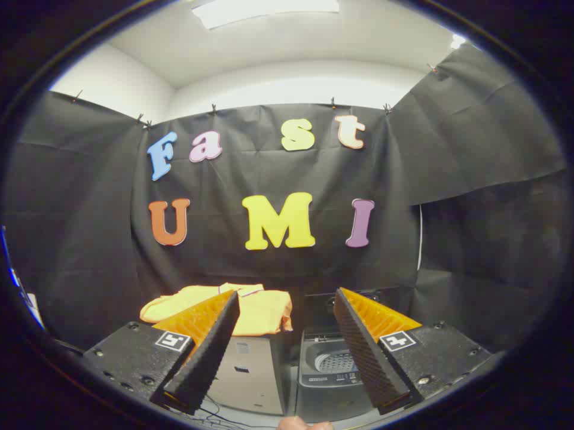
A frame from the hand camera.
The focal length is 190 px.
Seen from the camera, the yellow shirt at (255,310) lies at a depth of 457 millimetres.
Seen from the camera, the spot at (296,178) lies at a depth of 1005 millimetres.
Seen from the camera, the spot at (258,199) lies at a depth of 1014 millimetres.
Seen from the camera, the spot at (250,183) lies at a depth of 1014 millimetres.
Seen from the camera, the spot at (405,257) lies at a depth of 890 millimetres.
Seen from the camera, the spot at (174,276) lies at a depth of 1043 millimetres.
